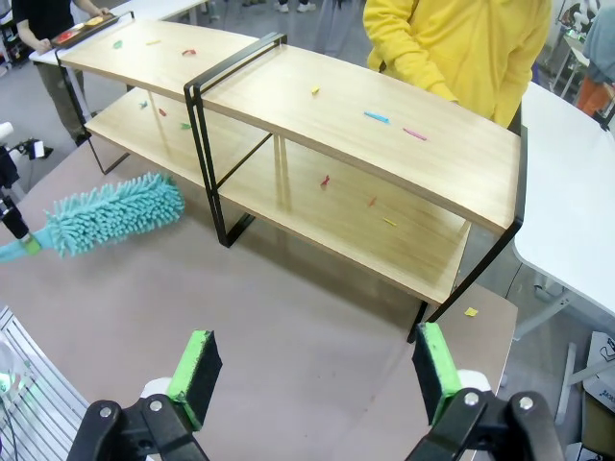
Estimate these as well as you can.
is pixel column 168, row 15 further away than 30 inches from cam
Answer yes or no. Yes
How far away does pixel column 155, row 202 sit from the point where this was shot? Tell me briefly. In camera coordinates, pixel column 155, row 202 has a depth of 24.1 inches.
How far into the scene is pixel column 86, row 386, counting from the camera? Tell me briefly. Looking through the camera, pixel column 86, row 386 is about 19.3 inches away.
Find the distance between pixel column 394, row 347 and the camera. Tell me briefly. From where the picture was taken, pixel column 394, row 347 is about 22.9 inches away.
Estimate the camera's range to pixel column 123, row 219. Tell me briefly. The camera is separated from pixel column 123, row 219 by 22.5 inches.
